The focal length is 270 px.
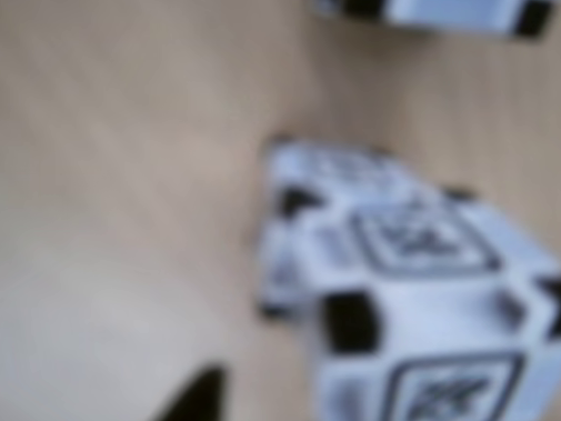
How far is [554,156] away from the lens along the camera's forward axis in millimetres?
127

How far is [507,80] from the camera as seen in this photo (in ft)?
0.383

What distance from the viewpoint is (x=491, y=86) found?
0.118 m

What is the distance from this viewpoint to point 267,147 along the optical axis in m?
0.131

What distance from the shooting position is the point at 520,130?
0.405 feet

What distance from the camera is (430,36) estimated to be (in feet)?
0.368

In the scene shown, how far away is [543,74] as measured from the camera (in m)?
0.115

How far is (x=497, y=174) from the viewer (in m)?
0.131
